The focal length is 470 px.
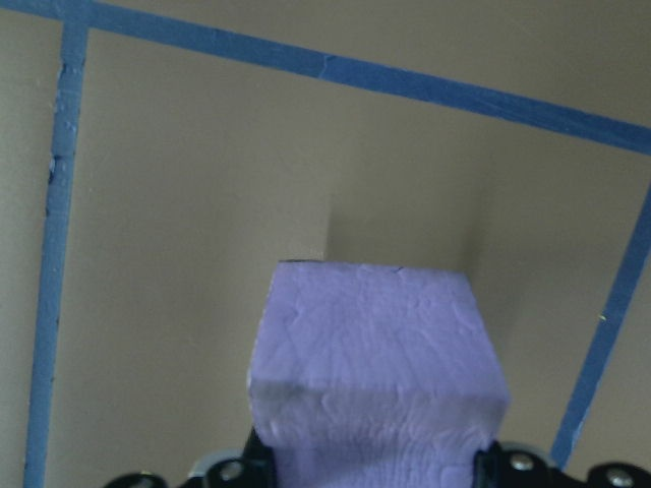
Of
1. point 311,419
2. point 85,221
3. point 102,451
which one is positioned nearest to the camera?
point 311,419

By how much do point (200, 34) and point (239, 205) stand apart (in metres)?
0.068

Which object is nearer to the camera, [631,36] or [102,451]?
[631,36]

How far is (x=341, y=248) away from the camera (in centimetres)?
19.8

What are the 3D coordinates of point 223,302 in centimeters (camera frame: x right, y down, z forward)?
(-4.6, 2.6, 20.5)

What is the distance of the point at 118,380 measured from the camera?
0.216 m

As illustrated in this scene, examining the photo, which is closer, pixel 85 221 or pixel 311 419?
pixel 311 419

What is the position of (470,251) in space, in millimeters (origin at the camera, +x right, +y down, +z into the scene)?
(59, 3, 196)

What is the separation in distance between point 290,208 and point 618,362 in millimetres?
158

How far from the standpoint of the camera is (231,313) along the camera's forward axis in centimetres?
20.6

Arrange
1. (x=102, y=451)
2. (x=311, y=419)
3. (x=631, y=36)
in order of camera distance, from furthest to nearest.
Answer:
1. (x=102, y=451)
2. (x=631, y=36)
3. (x=311, y=419)

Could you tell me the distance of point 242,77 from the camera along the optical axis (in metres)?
0.184

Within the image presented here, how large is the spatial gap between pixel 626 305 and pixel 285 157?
0.514 ft

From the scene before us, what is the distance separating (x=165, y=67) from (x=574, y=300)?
0.193m

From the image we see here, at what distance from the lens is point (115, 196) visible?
197 millimetres

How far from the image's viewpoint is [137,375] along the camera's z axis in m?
0.215

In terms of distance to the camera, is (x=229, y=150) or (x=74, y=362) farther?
(x=74, y=362)

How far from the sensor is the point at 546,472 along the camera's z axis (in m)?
0.106

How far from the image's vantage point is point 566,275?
0.647ft

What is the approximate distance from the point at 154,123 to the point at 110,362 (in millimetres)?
110

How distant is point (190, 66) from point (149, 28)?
2.1 centimetres

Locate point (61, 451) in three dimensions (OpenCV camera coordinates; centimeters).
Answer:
(-12.9, 10.1, 22.6)

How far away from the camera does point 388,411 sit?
0.403ft
